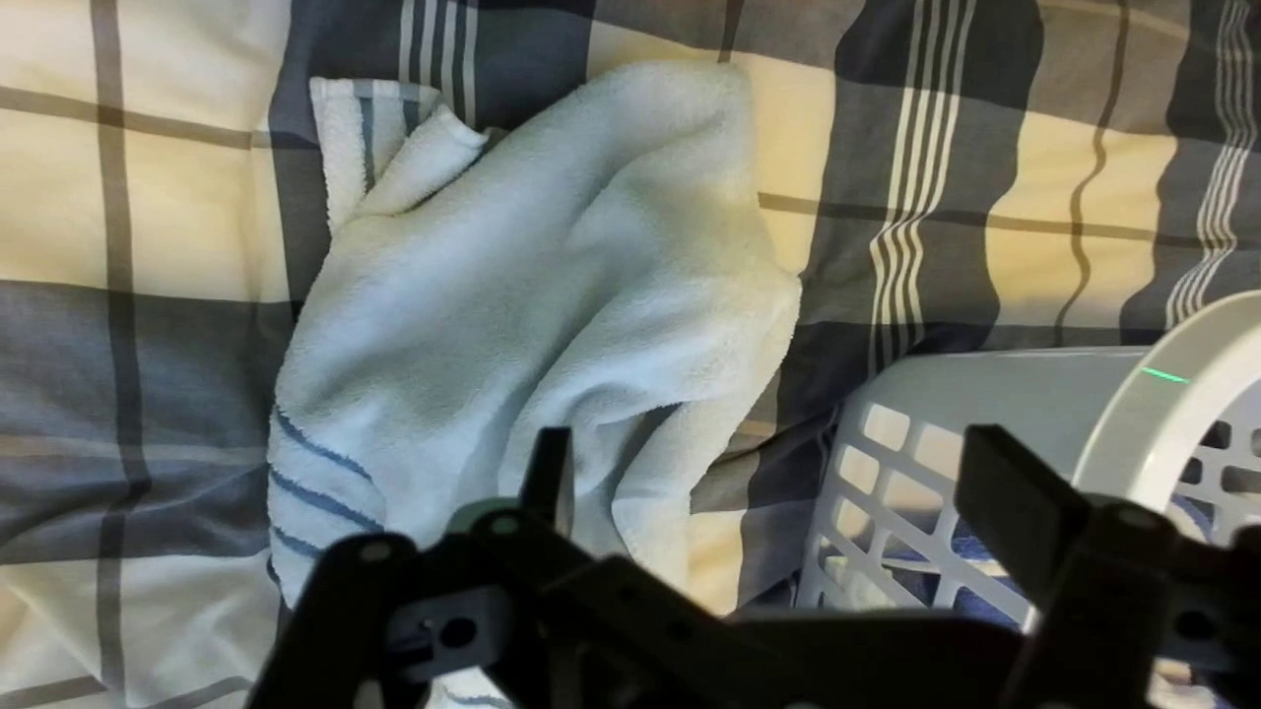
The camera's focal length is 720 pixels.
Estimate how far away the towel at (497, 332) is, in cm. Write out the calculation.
True size ≈ 25.2 cm
Opposite edges: (293, 339), (794, 322)
Size in the image = √((794 - 293)² + (339 - 322)²) = 501 px
Depth = focal length · true size / size in the image = 720 · 25.2 / 501 = 36.2 cm
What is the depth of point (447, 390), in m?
0.355
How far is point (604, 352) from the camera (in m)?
0.351
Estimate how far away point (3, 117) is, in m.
0.303
